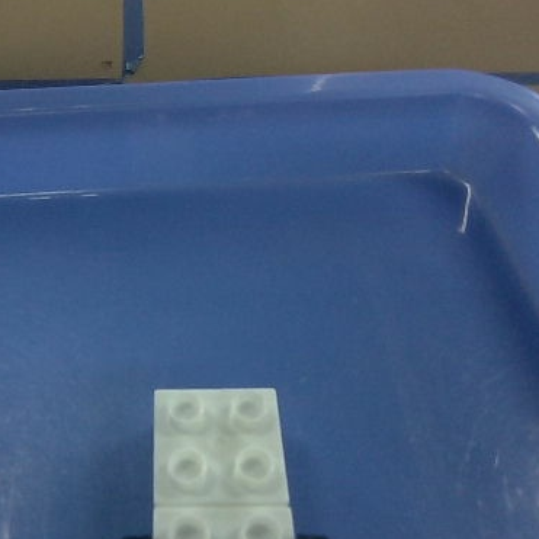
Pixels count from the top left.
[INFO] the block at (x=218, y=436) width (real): 1.2 inches
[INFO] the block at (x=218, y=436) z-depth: 6.5 inches
